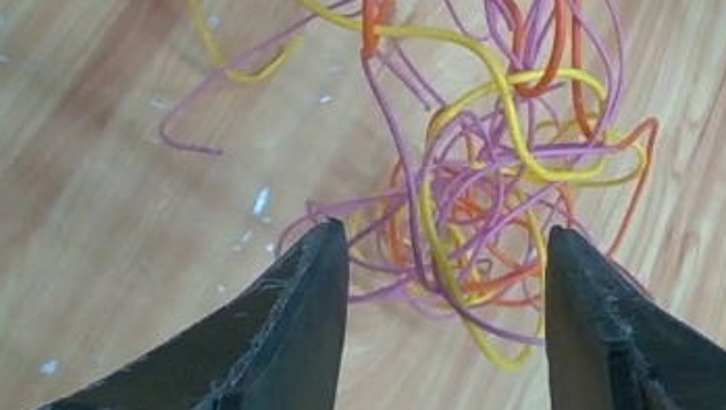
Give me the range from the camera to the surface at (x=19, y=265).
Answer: Roughly 23.4 cm
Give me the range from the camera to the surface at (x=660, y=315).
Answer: Roughly 10.3 cm
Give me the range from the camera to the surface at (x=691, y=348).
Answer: Roughly 9.3 cm
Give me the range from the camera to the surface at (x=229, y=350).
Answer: Roughly 9.4 cm
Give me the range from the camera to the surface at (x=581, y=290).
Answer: Roughly 11.2 cm
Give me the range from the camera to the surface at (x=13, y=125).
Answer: Roughly 23.7 cm
